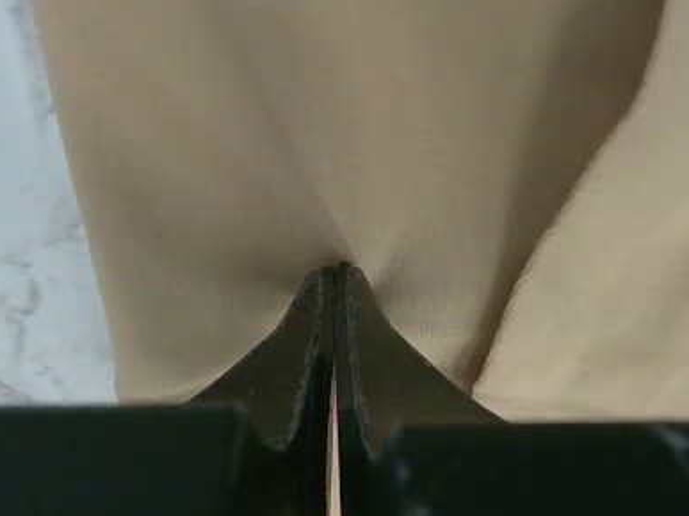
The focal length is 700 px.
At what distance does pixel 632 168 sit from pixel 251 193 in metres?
0.08

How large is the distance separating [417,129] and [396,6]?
0.079ft

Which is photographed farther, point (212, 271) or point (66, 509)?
point (212, 271)

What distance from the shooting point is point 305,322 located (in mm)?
113

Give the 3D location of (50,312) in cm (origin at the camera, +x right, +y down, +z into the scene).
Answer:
(-6.5, 1.2, 15.4)

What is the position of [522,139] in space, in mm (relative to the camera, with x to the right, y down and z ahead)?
(36, -24, 139)

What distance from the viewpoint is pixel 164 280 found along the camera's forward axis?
0.15 m

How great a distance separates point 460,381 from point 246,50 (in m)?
0.09

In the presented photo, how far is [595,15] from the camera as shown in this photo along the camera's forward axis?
12.7 centimetres

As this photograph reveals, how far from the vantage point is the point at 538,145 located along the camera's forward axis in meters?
0.14

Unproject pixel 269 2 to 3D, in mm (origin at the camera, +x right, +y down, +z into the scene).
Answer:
(-14, -47, 125)

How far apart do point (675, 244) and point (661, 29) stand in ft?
0.15

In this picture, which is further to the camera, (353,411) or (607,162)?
(607,162)

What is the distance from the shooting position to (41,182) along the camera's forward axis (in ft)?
0.46

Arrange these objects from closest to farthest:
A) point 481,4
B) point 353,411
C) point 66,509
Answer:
point 66,509 → point 353,411 → point 481,4

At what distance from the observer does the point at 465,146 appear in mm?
139

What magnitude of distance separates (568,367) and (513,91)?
0.218 feet

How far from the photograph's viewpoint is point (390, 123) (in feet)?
0.45

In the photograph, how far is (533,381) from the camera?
16.4cm

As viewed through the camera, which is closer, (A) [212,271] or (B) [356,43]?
(B) [356,43]

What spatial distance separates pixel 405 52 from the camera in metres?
0.13

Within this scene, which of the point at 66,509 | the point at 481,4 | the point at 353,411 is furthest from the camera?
the point at 481,4

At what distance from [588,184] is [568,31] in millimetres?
32
